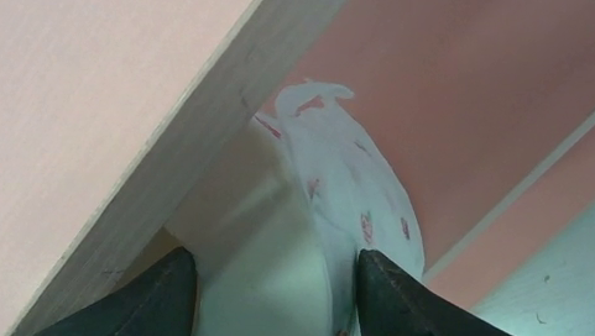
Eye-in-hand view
Q: how far the spot at pixel (116, 310) from the spot at pixel (52, 11)
(in millimeters) Leave out the unit.
A: 61
Q: quick check: the spot at pixel (197, 320) or the spot at pixel (116, 310) closer to cam?
A: spot at pixel (116, 310)
Q: Need depth of the spot at pixel (225, 127) from the camera. (in millimeters) Leave out the unit.
A: 94
Q: the spot at pixel (52, 11) vs the spot at pixel (411, 85), which is further away
A: spot at pixel (411, 85)
Q: In this picture, how far from the camera is the spot at pixel (100, 203) in millimeters? Leave out the unit.
A: 90
Q: I'd like the distance from the camera to the spot at pixel (539, 257). (in millimeters) Leave out the unit.
A: 377
Q: Kindly provide the distance between the spot at pixel (411, 85) and the spot at pixel (197, 320). (in millimeters) Leave out the unit.
A: 156
